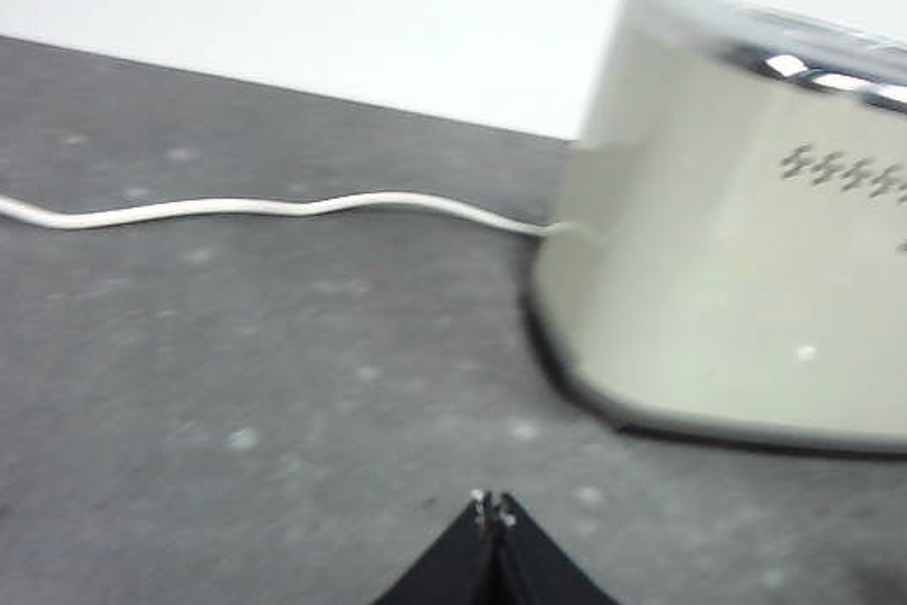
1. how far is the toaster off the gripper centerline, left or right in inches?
Roughly 4.7 inches right.
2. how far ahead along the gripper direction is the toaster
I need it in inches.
About 8.0 inches, forward only.
